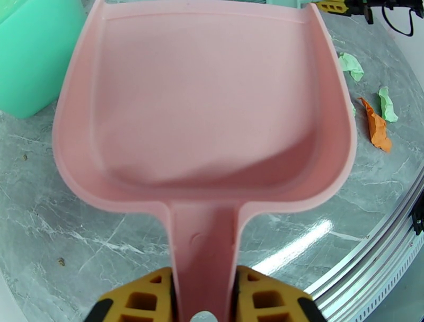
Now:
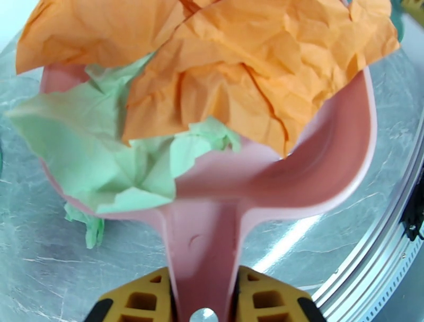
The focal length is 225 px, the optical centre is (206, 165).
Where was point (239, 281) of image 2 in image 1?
on the gripper
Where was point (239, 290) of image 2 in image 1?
on the gripper
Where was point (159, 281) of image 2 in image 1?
on the gripper
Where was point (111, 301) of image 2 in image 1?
on the gripper
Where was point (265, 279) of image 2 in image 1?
on the gripper
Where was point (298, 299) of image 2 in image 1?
on the gripper
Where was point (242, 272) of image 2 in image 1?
on the gripper
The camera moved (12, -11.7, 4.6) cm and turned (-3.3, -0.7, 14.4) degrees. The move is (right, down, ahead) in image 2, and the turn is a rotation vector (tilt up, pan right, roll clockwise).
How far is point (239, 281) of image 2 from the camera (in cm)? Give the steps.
Match in image 1: it moves with the camera, so can't triangulate
Depth ≈ 7.6 cm
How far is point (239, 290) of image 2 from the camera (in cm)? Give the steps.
Match in image 1: it moves with the camera, so can't triangulate
Depth ≈ 7.3 cm
